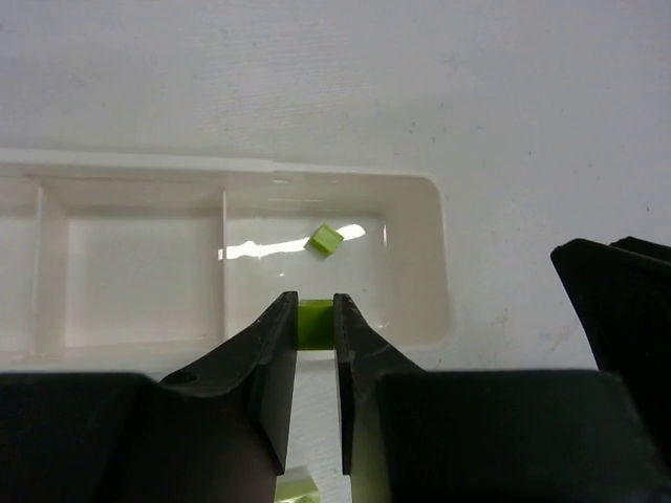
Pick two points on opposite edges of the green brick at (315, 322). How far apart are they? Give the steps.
True size ≈ 1.6 cm
Edge pixels: (315, 300), (315, 350)
Size in the image = 350 - 300 = 50 px
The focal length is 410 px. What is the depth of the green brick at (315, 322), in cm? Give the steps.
Distance = focal length × true size / size in the image = 410 × 1.6 / 50 = 13.1 cm
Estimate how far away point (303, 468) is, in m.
0.25
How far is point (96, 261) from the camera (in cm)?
22.7
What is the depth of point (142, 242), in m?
0.23
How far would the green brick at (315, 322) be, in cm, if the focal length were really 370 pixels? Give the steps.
Distance = focal length × true size / size in the image = 370 × 1.6 / 50 = 11.8 cm
